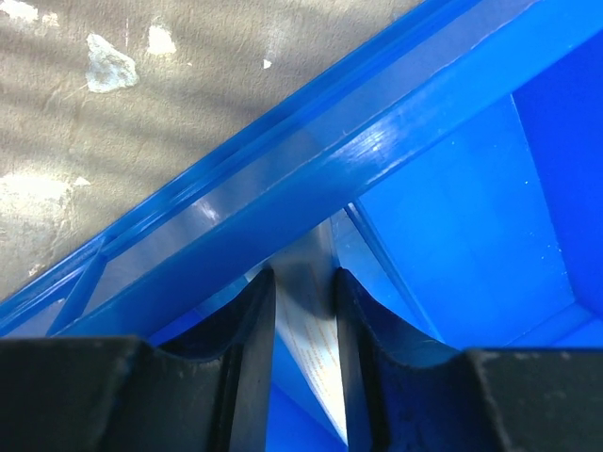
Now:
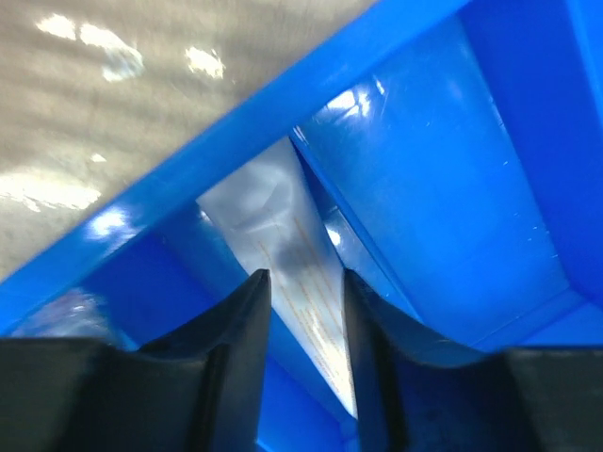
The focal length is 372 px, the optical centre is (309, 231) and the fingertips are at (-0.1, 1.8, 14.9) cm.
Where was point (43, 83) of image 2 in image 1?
[10, 93]
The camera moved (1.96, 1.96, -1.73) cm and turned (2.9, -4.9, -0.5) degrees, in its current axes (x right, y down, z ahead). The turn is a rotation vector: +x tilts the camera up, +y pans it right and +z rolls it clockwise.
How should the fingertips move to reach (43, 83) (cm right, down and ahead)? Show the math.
Same point in image 1: (10, 93)
Lens distortion: small
Corrected for the turn = (10, 93) rotated by (-2.9, 4.9, 0.5) degrees = (64, 119)
Shift in y = 119 - 83 = 36 px
Pixels from centre = 119 - 231 = -112 px
Depth = (focal length * move down - pixels from centre * move ahead) / shift = (372 * 1.96 - (-112) * (-1.73)) / 36 = (729.12 - 193.76) / 36 = 535.36 / 36 = 14.9 cm
Right of the camera ~ -10.8 cm
Down from the camera ~ -6.0 cm
Offset = (right, down, depth) - fingertips = (-10.8, -6.0, 14.9) - (-0.1, 1.8, 14.9) = (-10.7, -7.8, 0.0) cm
Is that point where the fingertips would close? no
